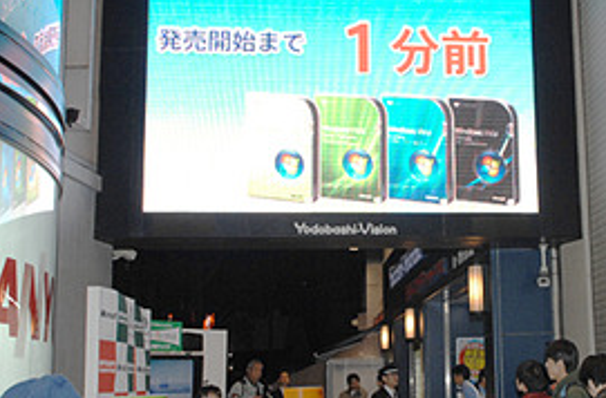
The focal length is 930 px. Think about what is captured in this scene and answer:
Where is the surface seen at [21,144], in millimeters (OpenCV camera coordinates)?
(-1490, -290, 5265)

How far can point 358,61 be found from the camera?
7788mm

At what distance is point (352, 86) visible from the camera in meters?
7.73

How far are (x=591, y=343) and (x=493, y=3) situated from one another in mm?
3258

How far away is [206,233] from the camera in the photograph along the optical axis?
25.1 feet

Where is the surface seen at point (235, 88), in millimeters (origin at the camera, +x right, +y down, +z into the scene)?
(-528, -896, 7743)

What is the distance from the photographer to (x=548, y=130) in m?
7.84

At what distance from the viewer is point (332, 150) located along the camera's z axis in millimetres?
7654

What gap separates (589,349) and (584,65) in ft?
8.89

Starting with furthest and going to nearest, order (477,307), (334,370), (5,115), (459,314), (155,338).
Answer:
1. (334,370)
2. (459,314)
3. (477,307)
4. (155,338)
5. (5,115)

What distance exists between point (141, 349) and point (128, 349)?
19.8 inches

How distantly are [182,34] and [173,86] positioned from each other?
45 cm

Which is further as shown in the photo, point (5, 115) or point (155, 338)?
point (155, 338)

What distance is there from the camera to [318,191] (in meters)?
7.66

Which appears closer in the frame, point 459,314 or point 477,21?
point 477,21

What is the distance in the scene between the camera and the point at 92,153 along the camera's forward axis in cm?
793

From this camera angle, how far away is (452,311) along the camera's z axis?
45.1 feet

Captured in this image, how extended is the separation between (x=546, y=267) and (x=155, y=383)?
392 centimetres

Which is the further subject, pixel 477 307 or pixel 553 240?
pixel 477 307

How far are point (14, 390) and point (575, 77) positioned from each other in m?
7.78

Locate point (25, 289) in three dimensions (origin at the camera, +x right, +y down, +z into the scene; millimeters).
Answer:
(-1463, 488, 5225)

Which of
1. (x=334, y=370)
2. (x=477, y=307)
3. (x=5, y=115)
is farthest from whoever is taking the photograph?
(x=334, y=370)

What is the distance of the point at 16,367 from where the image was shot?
500 centimetres
